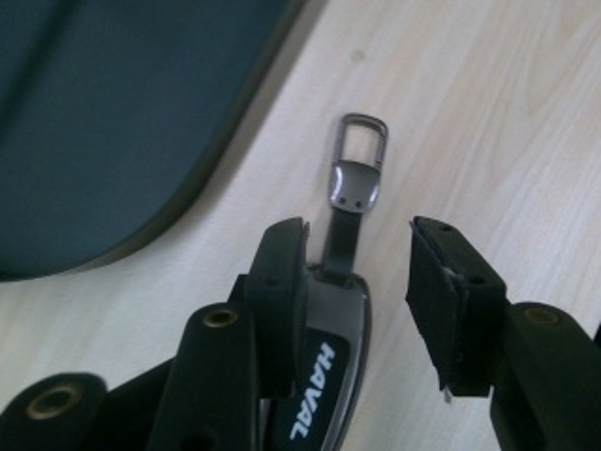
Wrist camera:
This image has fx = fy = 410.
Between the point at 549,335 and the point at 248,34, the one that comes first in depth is the point at 549,335.
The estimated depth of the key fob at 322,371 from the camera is 15.3 centimetres.
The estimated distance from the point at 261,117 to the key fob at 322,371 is 10.5 centimetres.
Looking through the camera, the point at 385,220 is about 17.4 centimetres away.
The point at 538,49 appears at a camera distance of 18.2 centimetres.
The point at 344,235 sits 16.3 centimetres from the camera.
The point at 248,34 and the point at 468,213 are 12.2 centimetres apart.
